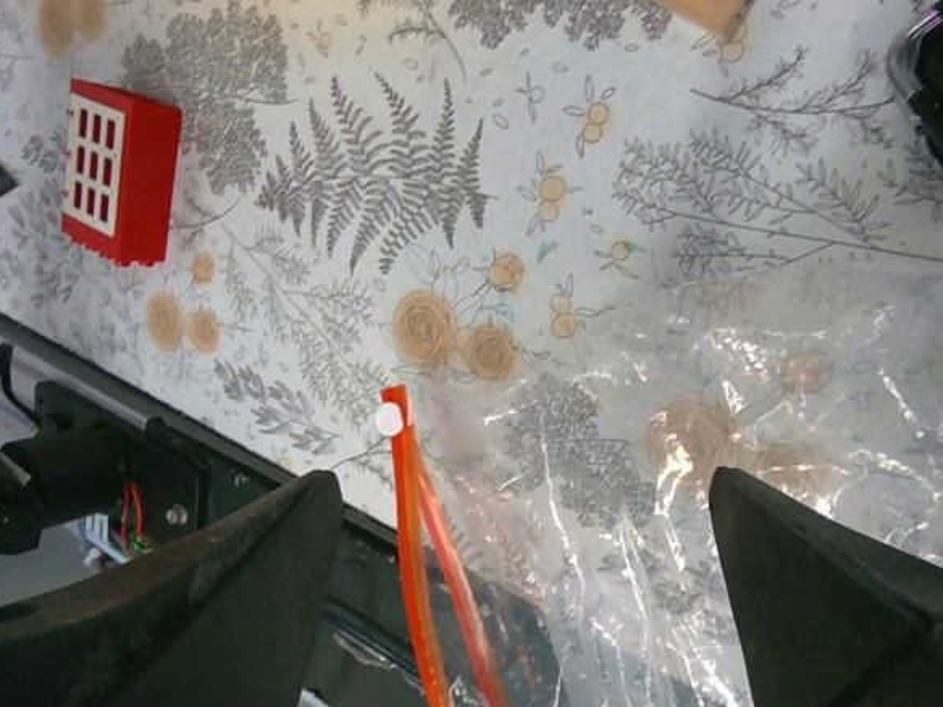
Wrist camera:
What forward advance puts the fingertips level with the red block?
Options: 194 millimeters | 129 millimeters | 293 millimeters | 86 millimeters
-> 293 millimeters
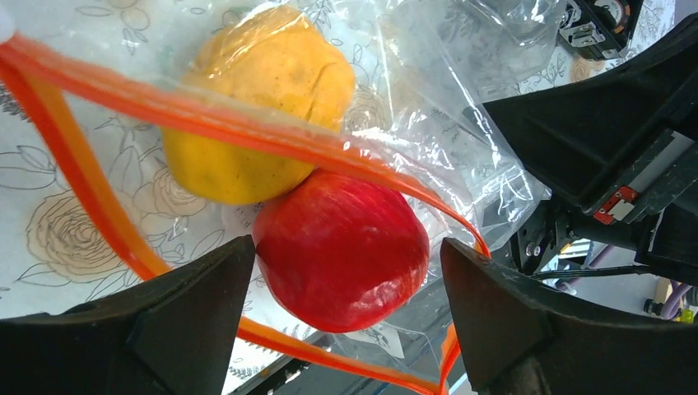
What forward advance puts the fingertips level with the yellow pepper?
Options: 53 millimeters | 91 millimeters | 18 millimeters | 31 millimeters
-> 53 millimeters
